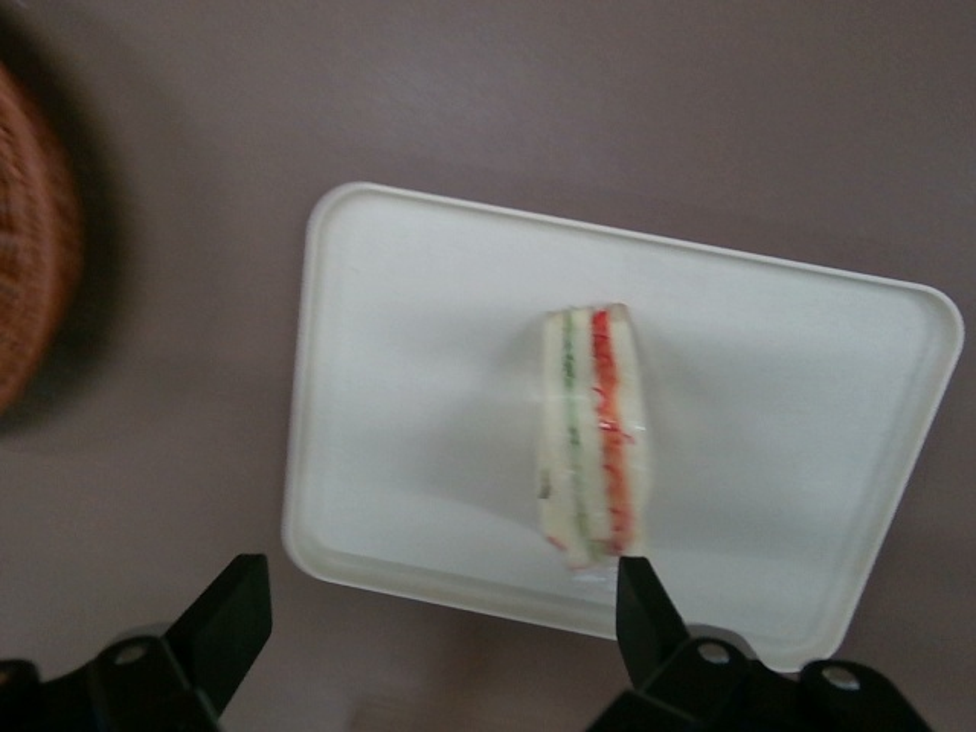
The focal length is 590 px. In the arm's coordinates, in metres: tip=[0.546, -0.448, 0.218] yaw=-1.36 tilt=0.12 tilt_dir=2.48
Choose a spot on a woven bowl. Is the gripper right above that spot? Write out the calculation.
Woven bowl: at (38, 202)
Going straight down, the gripper lands at: (501, 376)
Offset right in the image ≈ -0.233 m
Offset up in the image ≈ 0.105 m
Image right, in the arm's axes = (cos(yaw), sin(yaw)) = (cos(-1.36), sin(-1.36)) = (0.209, -0.978)
Image up, in the arm's axes = (-sin(yaw), cos(yaw)) = (0.978, 0.209)
Move = offset right × image right + offset up × image up = -0.233 × (0.209, -0.978) + 0.105 × (0.978, 0.209) = (0.054, 0.250) m
New position = tip + move = (0.546, -0.448) + (0.054, 0.250) = (0.600, -0.198) m
Length of the move = √(0.054² + 0.250²) = 0.256 m
Lined up (within 0.02 m)? 0.256 ≥ 0.02, so no
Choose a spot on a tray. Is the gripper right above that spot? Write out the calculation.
Tray: at (798, 377)
Going straight down, the gripper lands at: (501, 376)
Offset right in the image ≈ 0.177 m
Offset up in the image ≈ 0.002 m
Image right, in the arm's axes = (cos(yaw), sin(yaw)) = (cos(-1.36), sin(-1.36)) = (0.209, -0.978)
Image up, in the arm's axes = (-sin(yaw), cos(yaw)) = (0.978, 0.209)
Move = offset right × image right + offset up × image up = 0.177 × (0.209, -0.978) + 0.002 × (0.978, 0.209) = (0.039, -0.173) m
New position = tip + move = (0.546, -0.448) + (0.039, -0.173) = (0.585, -0.621) m
Length of the move = √(0.039² + (-0.173)²) = 0.177 m
Lined up (within 0.02 m)? 0.177 ≥ 0.02, so no
